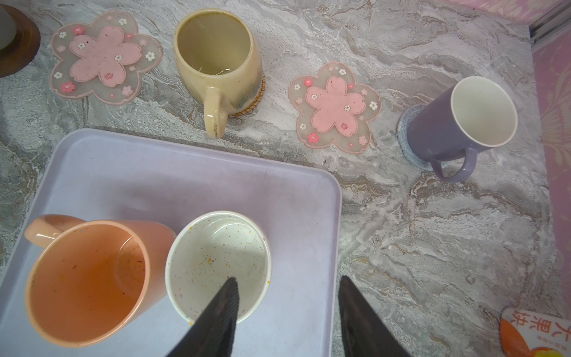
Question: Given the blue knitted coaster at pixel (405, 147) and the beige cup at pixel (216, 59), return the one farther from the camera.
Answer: blue knitted coaster

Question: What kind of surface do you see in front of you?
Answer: It is a grey surface with a swirling, marble-like pattern.

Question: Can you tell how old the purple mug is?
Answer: No, I can't tell its age.

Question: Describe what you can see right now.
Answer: I see a pale lavender tray holding an orange mug and a white cup, with a yellowish-beige mug, a purple mug and two pink flower-shaped coasters on the marble-patterned surface around it.

